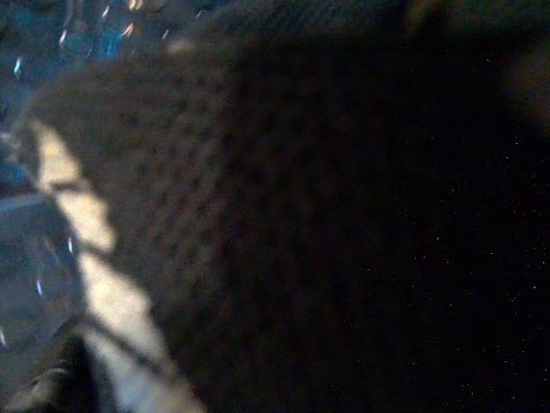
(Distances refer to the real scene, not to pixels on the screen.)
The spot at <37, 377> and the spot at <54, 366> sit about 0.3 cm from each other.
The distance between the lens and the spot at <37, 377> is 6.3 cm.
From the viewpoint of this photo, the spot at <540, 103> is 4.6 cm away.
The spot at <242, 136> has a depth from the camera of 5.2 cm.
